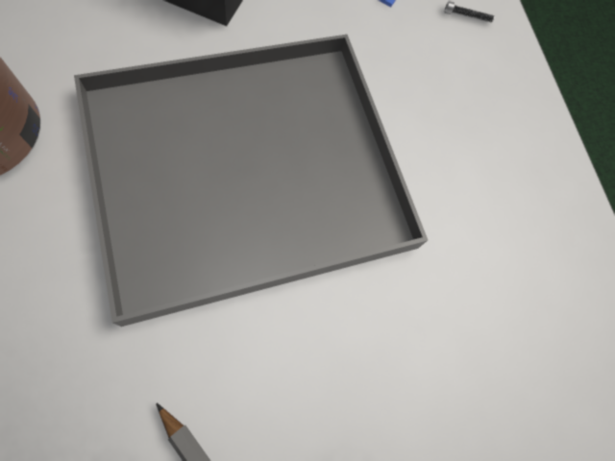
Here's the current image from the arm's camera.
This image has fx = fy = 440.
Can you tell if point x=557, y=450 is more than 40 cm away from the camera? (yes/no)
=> no
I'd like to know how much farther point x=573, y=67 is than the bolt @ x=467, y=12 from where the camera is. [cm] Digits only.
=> 88.3
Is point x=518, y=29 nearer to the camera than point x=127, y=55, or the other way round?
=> point x=127, y=55
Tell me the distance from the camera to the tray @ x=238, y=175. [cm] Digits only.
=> 24.2
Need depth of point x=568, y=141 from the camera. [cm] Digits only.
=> 28.0
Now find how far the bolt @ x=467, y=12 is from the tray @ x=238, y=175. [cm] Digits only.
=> 19.9
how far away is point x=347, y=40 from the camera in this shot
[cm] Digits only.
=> 26.8
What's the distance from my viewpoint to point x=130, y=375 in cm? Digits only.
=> 20.5
